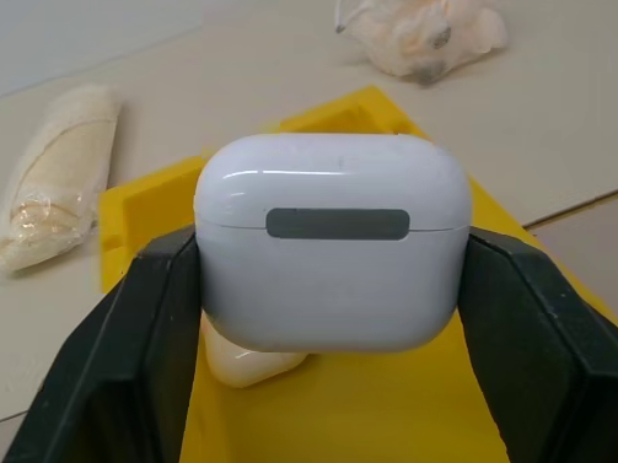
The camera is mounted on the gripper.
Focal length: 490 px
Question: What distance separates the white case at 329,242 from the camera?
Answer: 85 mm.

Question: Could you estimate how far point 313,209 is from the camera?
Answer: 84 mm.

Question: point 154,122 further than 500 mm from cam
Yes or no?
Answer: No.

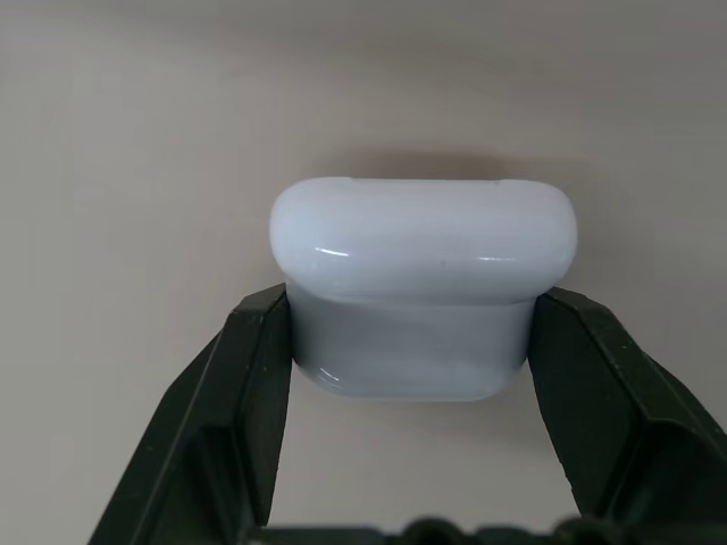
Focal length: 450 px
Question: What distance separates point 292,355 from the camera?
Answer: 93 mm.

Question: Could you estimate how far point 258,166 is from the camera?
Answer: 87 mm.

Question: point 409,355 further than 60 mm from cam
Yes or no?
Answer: Yes.

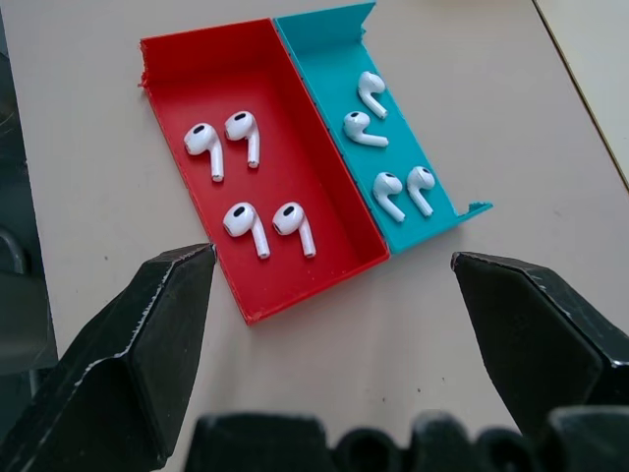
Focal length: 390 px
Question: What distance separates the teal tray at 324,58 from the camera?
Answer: 255 mm.

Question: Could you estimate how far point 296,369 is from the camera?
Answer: 194 mm.

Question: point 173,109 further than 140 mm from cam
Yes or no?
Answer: Yes.

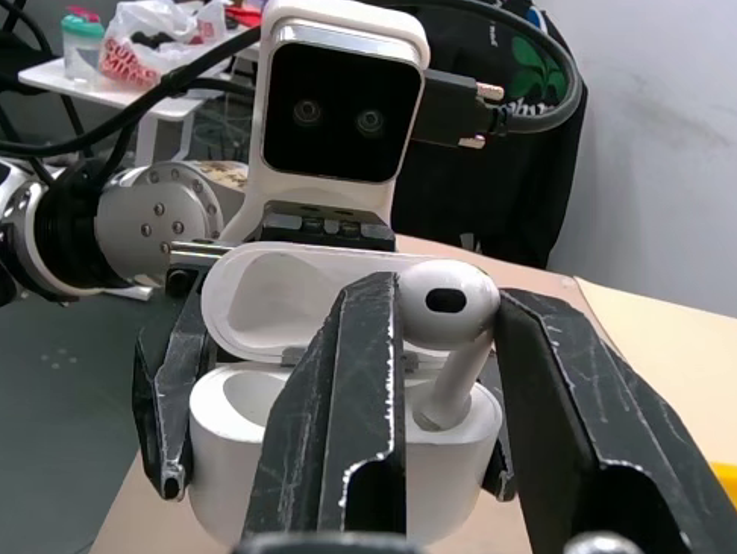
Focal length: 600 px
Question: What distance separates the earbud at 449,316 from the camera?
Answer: 96 mm.

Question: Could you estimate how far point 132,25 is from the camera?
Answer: 1332 mm.

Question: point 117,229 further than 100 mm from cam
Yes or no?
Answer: Yes.

